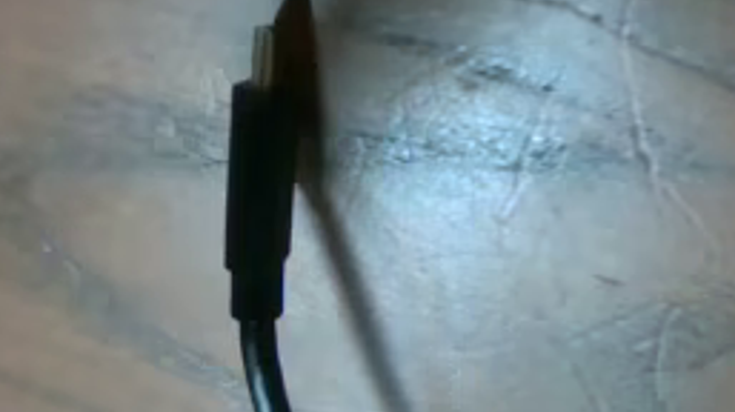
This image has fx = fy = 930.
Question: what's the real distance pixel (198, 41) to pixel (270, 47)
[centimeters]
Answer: 0.9 centimetres

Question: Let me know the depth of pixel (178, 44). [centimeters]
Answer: 12.1 centimetres

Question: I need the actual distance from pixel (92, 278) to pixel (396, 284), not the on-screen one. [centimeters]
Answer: 4.7 centimetres

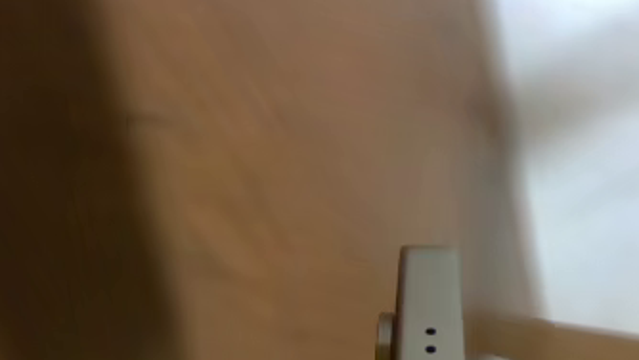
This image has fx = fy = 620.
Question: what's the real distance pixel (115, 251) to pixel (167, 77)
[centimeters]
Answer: 5.8 centimetres

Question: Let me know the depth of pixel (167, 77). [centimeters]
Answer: 21.5 centimetres

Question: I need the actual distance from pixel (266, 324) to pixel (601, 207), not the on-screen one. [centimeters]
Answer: 60.3 centimetres

